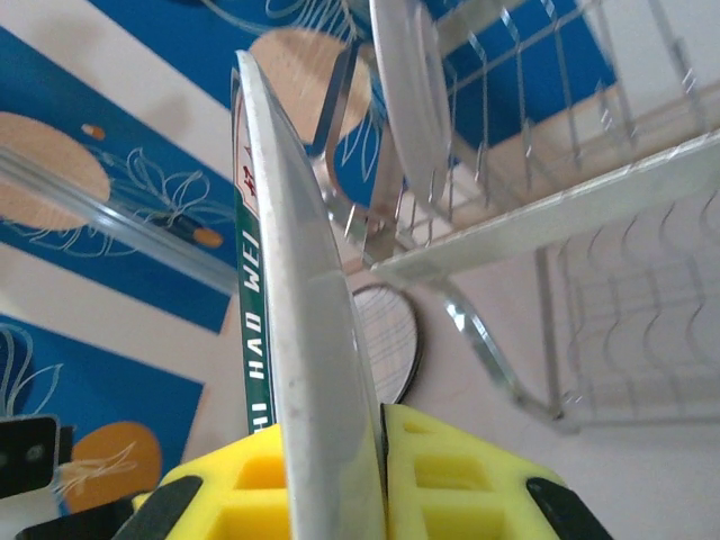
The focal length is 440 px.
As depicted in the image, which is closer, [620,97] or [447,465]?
[447,465]

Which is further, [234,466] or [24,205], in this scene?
[24,205]

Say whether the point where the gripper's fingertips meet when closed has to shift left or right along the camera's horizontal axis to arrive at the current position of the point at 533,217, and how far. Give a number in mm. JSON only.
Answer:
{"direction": "right", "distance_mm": 86}

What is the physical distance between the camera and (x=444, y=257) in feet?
0.851

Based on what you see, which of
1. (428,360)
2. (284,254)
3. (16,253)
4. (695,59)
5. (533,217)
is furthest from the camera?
(16,253)

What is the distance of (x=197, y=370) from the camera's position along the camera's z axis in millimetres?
902

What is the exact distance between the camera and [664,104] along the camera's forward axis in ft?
1.735

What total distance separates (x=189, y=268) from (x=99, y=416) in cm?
33.1

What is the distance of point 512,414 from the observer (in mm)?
551

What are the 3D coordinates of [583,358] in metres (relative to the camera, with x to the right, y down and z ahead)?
(0.253, 0.099, 0.494)

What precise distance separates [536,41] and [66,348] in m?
0.837

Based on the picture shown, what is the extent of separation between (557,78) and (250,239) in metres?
0.492

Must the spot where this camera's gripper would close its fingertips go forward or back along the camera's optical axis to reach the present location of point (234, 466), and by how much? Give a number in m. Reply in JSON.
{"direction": "back", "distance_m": 0.028}

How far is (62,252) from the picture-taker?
2.580ft

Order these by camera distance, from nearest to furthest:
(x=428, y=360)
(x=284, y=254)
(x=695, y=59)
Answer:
(x=284, y=254) < (x=695, y=59) < (x=428, y=360)

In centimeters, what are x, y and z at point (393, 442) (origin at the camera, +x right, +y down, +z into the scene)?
(0.6, 2.9, 7.4)

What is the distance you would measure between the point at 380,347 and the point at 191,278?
471 mm

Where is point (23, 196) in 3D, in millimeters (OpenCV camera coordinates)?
(-586, -129, 766)

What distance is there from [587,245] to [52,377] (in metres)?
0.834

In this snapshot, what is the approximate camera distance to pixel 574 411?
476 millimetres

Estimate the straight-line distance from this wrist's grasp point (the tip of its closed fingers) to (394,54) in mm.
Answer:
203

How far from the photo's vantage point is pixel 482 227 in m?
0.233

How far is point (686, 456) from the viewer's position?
0.413 m

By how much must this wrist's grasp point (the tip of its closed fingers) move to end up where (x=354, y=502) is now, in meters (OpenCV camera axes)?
(-0.002, -0.004, -0.038)

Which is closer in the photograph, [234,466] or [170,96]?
[234,466]

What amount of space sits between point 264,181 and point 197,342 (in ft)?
3.041

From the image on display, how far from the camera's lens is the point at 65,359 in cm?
74.3
